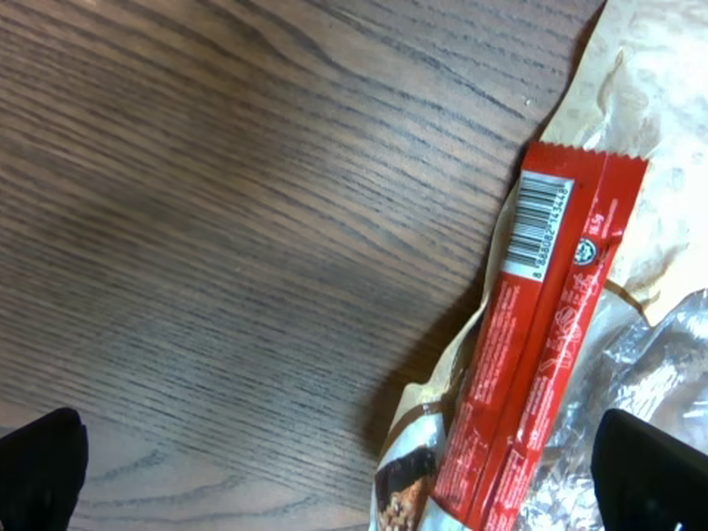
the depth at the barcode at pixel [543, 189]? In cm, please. That's 14.9 cm.
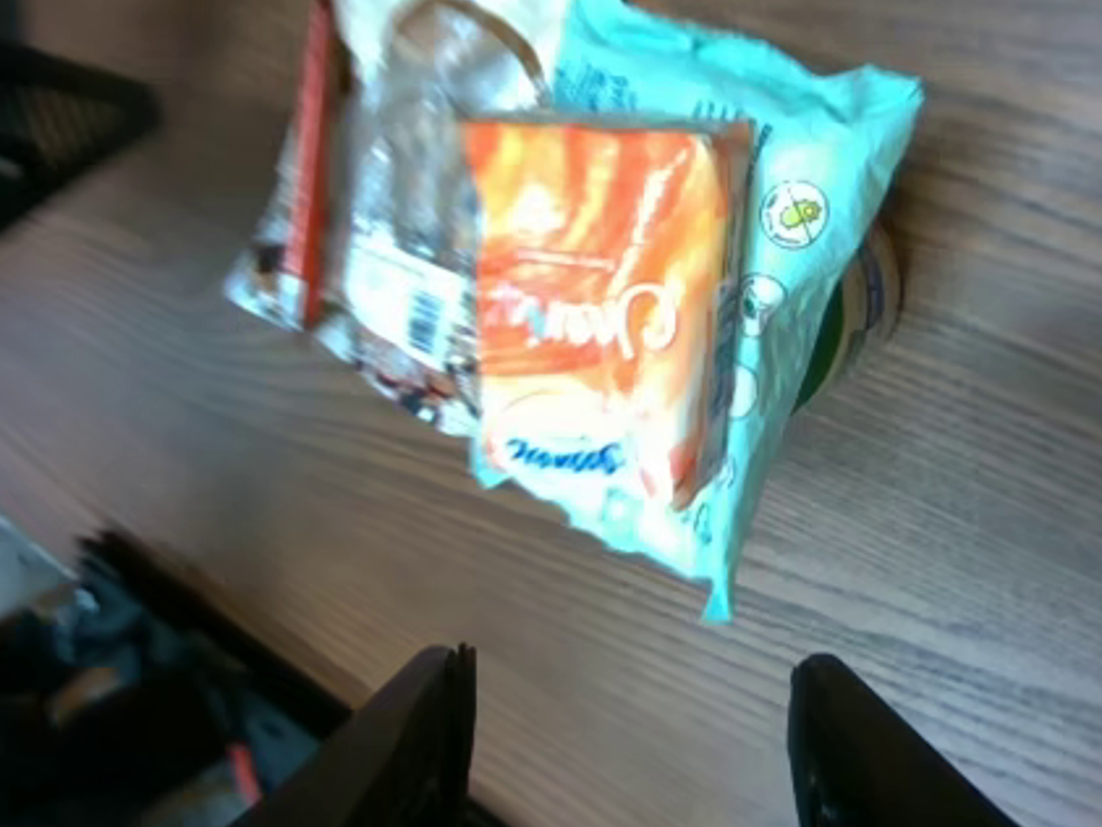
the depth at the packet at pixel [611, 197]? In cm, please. That's 15.0 cm.
